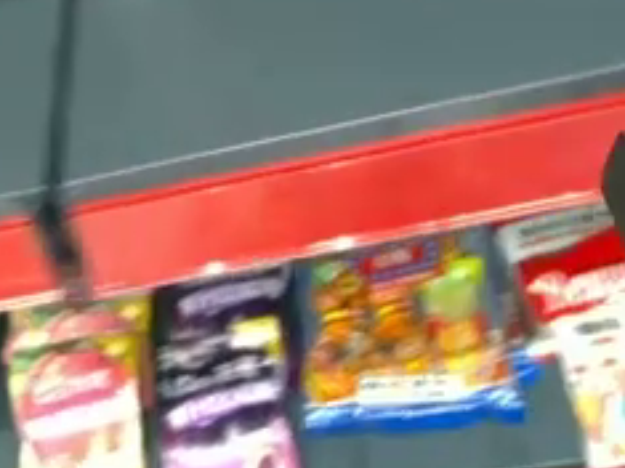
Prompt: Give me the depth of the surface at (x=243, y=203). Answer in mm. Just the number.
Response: 326

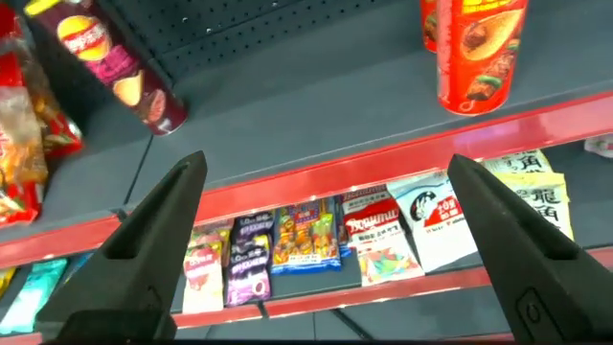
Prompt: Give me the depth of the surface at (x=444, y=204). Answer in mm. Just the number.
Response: 656

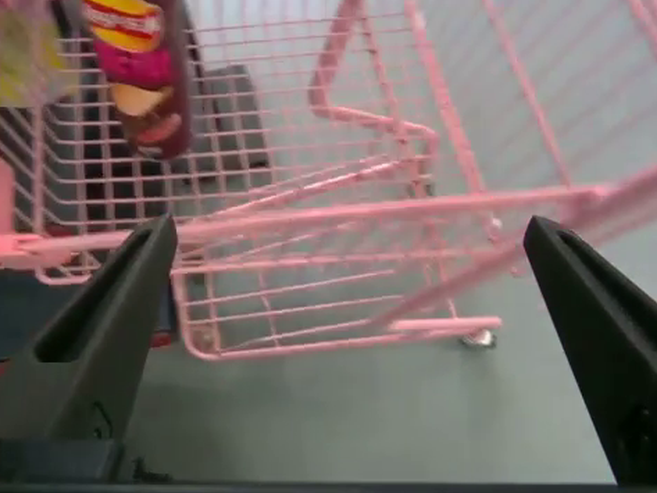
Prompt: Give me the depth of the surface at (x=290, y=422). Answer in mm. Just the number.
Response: 951

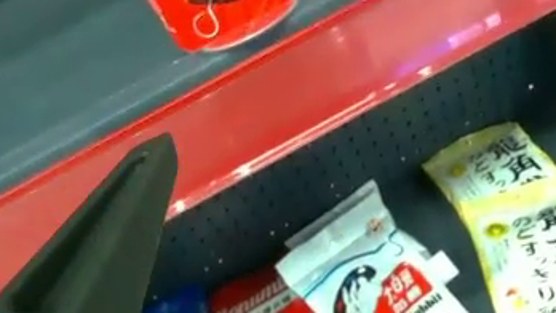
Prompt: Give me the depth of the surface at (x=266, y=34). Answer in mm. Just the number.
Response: 212

